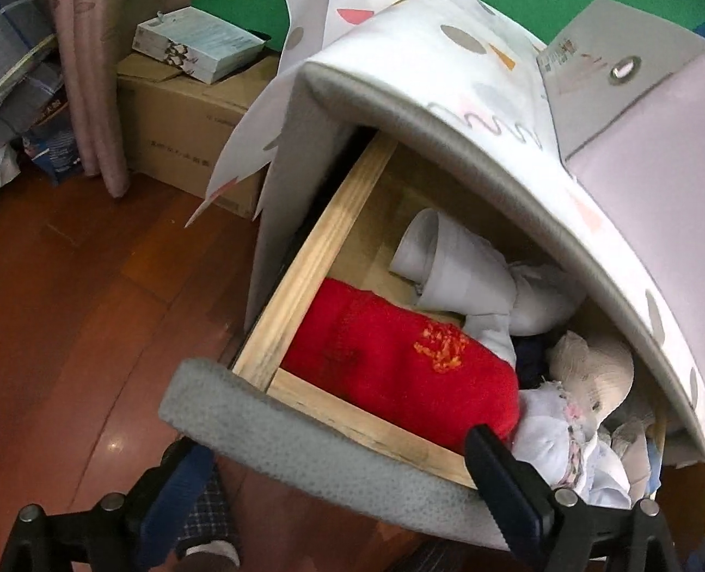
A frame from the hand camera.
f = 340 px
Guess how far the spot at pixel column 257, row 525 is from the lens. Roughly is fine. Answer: 15 in from the camera.
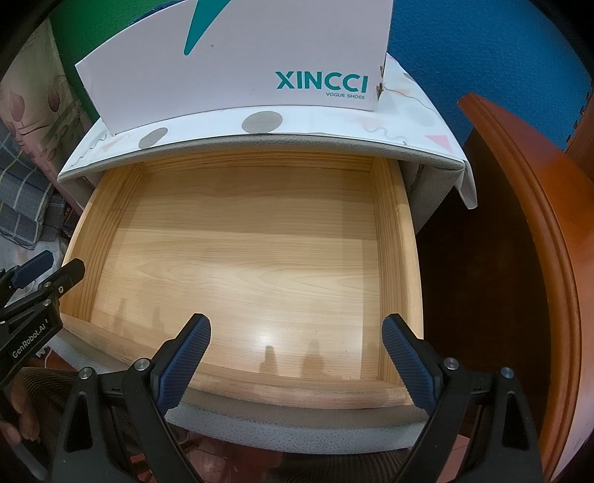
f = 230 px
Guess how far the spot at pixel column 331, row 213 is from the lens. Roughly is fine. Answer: 12 in from the camera.
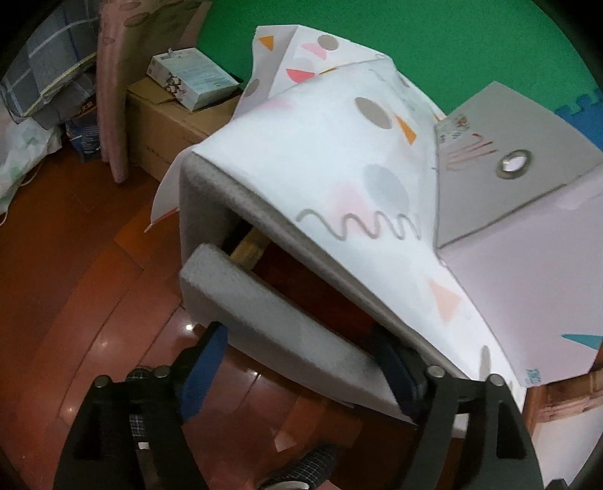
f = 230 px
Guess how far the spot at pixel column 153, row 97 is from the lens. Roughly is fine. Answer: 12 in from the camera.
